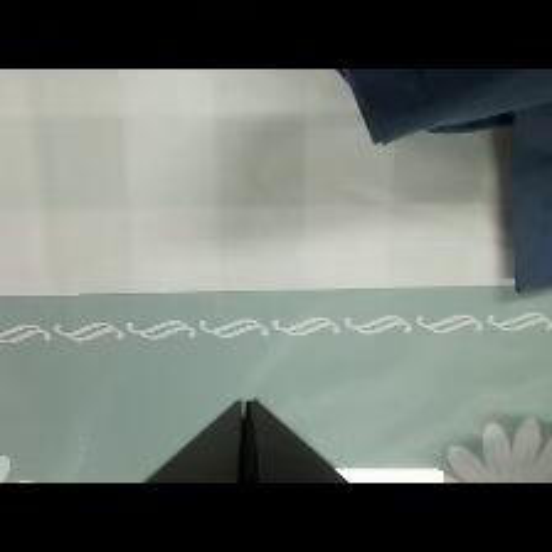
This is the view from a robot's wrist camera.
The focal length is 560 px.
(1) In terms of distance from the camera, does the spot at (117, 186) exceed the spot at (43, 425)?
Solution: no
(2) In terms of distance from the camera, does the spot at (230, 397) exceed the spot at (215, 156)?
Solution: yes
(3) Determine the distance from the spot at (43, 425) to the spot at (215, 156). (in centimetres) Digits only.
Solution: 17.2
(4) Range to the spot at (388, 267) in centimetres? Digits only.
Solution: 28.7
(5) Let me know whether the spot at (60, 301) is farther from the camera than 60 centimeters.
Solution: no
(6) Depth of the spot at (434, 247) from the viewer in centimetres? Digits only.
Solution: 28.4
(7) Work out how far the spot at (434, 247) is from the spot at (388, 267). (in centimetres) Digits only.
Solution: 2.5
